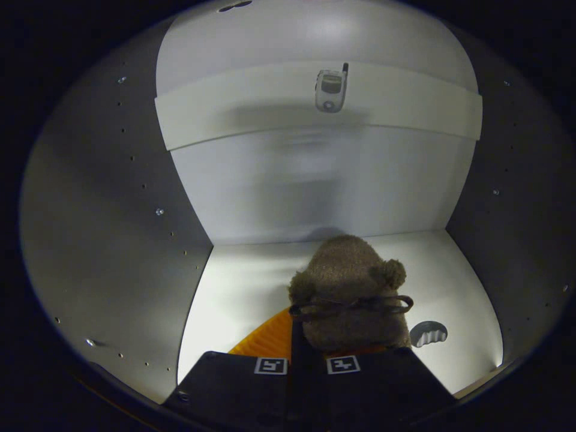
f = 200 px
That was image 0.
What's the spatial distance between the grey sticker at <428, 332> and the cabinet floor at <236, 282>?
8.7 inches

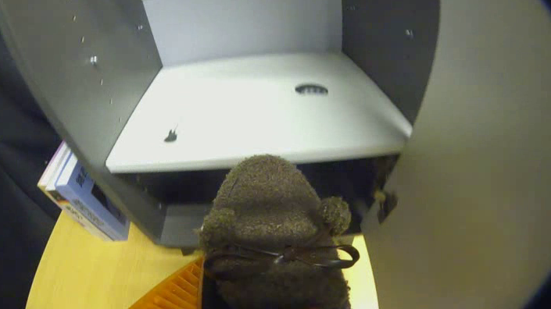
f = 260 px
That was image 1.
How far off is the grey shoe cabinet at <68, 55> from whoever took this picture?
6.3 inches

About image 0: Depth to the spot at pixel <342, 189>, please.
7.9 inches

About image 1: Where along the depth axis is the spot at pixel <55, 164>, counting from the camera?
13.1 inches

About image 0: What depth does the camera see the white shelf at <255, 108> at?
5.7 inches

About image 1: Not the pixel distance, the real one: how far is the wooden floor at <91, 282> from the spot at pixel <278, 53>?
26.8 inches

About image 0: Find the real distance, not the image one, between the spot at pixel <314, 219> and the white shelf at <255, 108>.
6.1 inches

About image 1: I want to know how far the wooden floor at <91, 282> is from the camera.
15.2 inches

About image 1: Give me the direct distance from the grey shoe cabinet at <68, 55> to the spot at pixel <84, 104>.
2.3 inches

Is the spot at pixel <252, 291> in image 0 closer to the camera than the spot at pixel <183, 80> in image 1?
Yes

